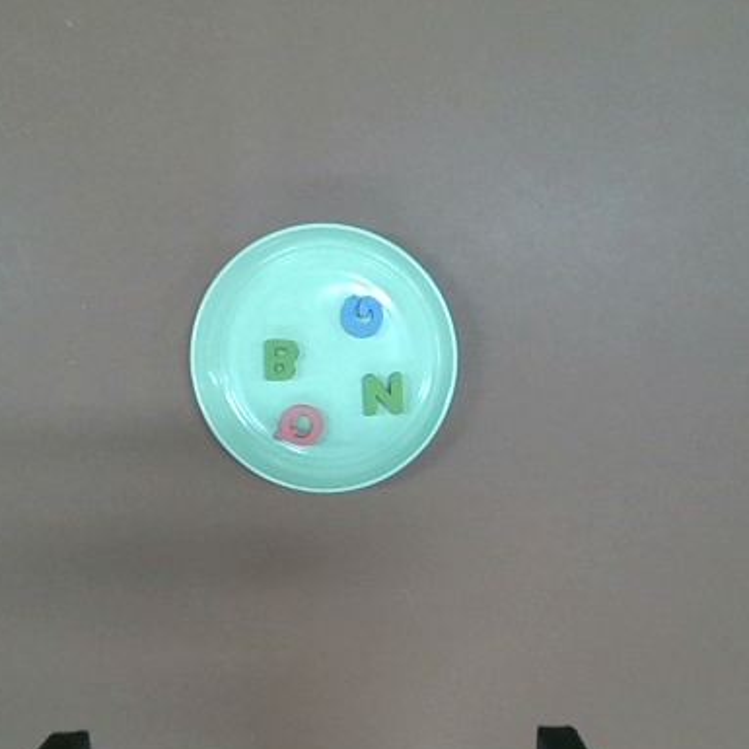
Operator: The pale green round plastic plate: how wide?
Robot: 198 mm.
